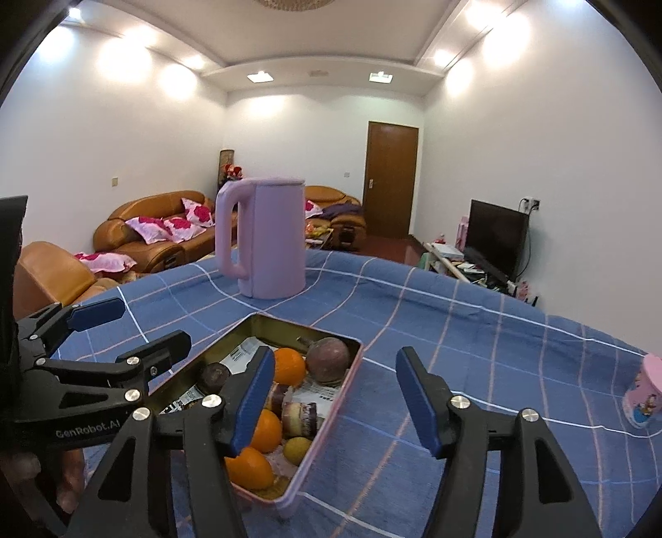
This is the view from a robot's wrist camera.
How far is pixel x=523, y=158 from where the picture was taken (m)?
1.27

Please report the distance between the lens and pixel x=511, y=217. Report lengths in m.
1.32

Please compare pixel x=307, y=269 and pixel x=203, y=126 and say which is nearer to the camera.
pixel x=307, y=269

i need the depth for pixel x=228, y=444
Report lengths in m.
0.06

Estimate how far from the lens pixel x=332, y=78 is. Report lengths in m.
3.18

